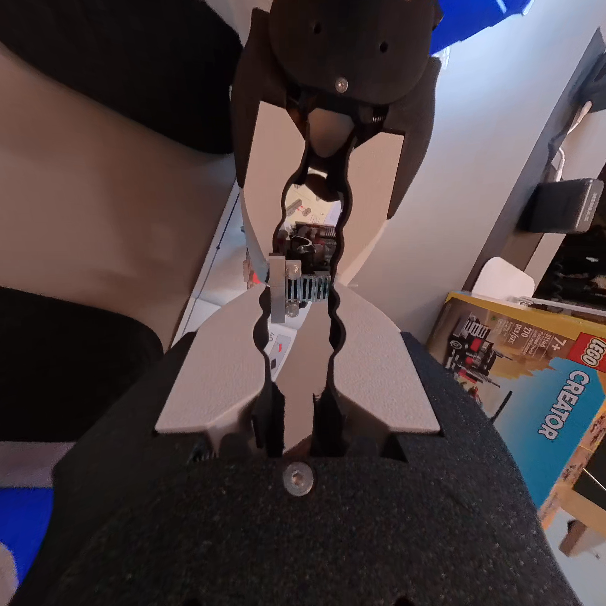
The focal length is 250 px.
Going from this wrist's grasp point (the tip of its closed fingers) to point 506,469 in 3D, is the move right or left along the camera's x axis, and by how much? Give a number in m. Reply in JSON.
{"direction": "right", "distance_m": 0.047}

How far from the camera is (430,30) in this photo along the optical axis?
0.11 m

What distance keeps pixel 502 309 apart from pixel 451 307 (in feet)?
0.22

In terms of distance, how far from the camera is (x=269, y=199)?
136 millimetres

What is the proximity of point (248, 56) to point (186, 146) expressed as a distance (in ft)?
0.42

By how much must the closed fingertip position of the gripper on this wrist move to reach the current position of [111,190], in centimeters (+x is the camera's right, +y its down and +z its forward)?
(-15.4, -8.3, 6.2)

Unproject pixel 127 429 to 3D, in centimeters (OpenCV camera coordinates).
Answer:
(-4.3, 3.1, 6.2)

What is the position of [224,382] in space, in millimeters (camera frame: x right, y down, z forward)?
(-23, 23, 74)

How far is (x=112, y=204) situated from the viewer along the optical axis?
20.9cm

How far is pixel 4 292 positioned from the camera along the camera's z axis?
0.19 m

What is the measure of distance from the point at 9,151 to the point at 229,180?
5.92 inches

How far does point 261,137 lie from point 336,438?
0.467 ft

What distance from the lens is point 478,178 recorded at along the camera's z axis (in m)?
0.35

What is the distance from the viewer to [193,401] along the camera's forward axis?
2.71 inches

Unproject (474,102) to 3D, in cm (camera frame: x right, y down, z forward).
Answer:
(21.2, -24.8, 31.4)

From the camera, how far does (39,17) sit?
15.5 centimetres

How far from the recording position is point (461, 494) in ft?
0.17

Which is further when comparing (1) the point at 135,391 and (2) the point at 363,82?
(2) the point at 363,82

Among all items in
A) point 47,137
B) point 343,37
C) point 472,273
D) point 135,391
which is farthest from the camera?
point 472,273

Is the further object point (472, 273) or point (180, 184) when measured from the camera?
point (472, 273)

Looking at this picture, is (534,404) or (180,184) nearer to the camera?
(180,184)

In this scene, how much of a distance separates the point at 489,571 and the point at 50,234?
294mm

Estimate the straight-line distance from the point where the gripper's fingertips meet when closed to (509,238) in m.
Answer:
0.44

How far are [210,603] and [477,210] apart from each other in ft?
1.51

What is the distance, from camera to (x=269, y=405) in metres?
0.08

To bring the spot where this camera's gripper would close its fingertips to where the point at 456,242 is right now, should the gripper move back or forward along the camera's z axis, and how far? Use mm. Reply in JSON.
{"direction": "forward", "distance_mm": 225}

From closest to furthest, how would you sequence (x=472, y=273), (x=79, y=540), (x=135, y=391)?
(x=79, y=540) → (x=135, y=391) → (x=472, y=273)
